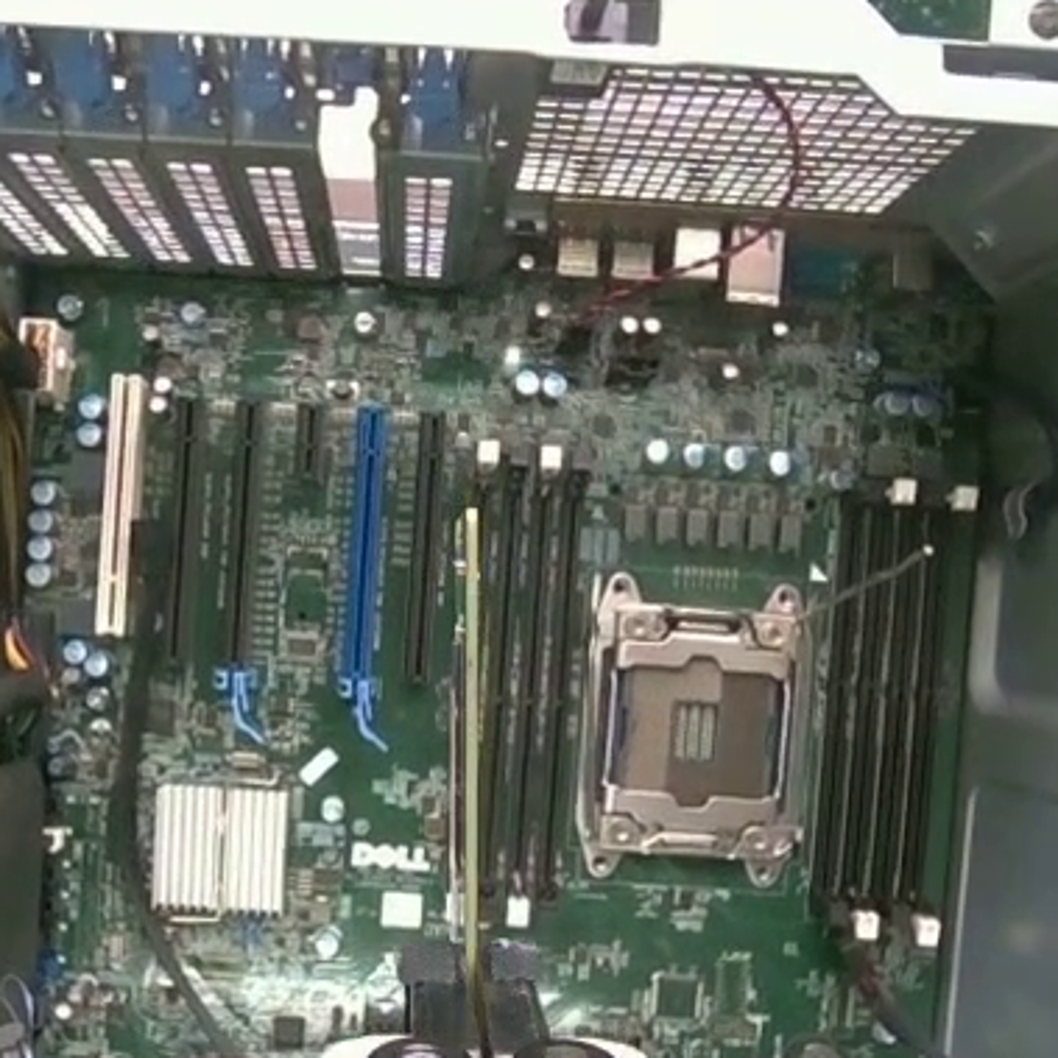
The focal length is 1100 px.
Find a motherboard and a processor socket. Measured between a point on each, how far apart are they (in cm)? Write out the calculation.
Motherboard: at (646, 548), depth ≈ 37.2 cm
Processor socket: at (696, 702), depth ≈ 37.1 cm
Difference across the image ≈ 5.5 cm
Depth difference = 37.2 - 37.1 = 0.1 cm
Distance = √(difference across the image² + depth difference²) = √(5.5² + 0.1²) = 5.5 cm
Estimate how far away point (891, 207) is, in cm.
32.5
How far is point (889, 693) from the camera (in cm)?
37.1
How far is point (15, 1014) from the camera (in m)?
0.289
